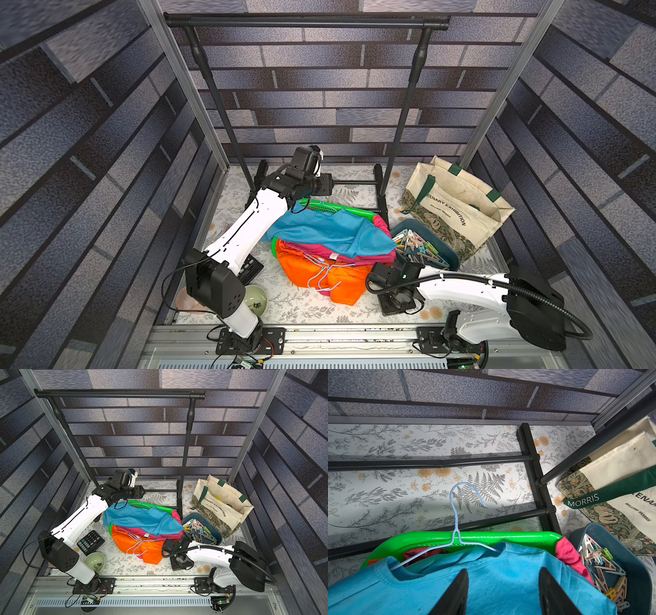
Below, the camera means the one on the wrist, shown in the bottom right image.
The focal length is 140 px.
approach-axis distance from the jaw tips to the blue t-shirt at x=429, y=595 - 2.1 inches
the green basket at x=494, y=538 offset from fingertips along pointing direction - 5.3 inches
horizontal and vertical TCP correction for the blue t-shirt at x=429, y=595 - left by 3.9 inches, down by 4.6 inches
